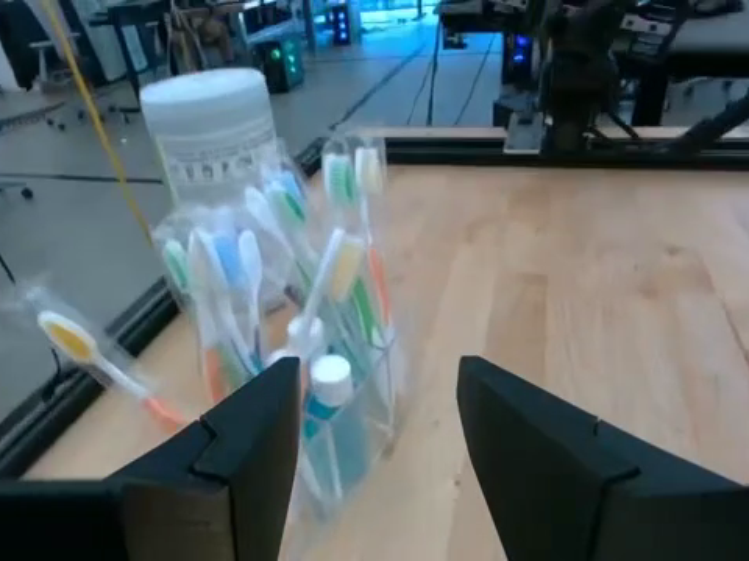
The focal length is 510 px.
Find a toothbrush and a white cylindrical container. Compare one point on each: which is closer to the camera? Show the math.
Toothbrush: at (70, 337), depth ≈ 23.2 cm
White cylindrical container: at (206, 108), depth ≈ 38.7 cm
Depths: 23.2 < 38.7
Closer: toothbrush
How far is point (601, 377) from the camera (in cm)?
37.5
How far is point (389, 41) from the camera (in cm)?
550.5
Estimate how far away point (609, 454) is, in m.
0.06
